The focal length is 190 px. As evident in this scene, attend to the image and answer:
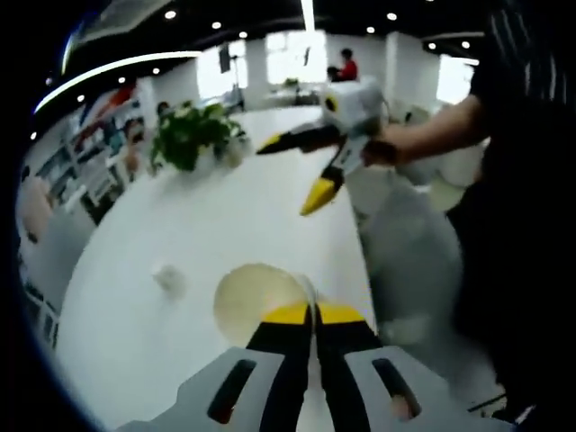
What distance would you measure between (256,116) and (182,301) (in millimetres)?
1593

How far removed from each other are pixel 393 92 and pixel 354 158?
16.936ft

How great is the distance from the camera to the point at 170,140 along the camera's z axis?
510 millimetres

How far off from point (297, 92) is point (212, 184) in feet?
9.36

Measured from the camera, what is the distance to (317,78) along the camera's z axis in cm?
385.5

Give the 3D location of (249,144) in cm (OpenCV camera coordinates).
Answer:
(-26.8, -35.4, 80.1)

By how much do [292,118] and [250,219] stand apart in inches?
43.47

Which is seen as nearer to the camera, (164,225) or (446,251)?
(446,251)

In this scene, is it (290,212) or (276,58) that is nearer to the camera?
(290,212)

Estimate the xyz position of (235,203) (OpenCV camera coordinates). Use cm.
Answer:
(-22.1, -5.4, 55.0)

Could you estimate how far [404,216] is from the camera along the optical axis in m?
0.34

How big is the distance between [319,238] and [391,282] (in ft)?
0.62

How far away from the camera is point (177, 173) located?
76.4 centimetres

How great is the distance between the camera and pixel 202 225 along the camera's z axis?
48.6 cm

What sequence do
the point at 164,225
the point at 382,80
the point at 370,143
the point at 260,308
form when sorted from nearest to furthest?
the point at 260,308 → the point at 370,143 → the point at 164,225 → the point at 382,80

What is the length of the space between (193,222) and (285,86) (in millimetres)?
4126

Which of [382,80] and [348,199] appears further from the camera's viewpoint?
[382,80]

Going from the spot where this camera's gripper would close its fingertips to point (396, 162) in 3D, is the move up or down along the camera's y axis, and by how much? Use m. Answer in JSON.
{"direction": "up", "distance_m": 0.145}

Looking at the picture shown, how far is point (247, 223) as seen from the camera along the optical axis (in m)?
0.48

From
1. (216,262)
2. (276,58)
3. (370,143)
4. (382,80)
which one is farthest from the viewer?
(382,80)

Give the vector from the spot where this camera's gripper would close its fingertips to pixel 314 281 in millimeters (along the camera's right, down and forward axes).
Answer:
(15, 65, 235)

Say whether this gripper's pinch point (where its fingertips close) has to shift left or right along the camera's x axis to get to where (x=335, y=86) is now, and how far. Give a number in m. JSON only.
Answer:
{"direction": "right", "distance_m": 0.036}

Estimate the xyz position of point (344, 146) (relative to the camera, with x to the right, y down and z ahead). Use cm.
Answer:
(4.7, -9.8, 23.4)

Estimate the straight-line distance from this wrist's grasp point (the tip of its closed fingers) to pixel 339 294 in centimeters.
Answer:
23.7

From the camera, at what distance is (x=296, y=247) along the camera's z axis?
42.1 centimetres

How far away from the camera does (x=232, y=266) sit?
0.39 meters

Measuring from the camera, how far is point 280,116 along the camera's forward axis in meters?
1.37
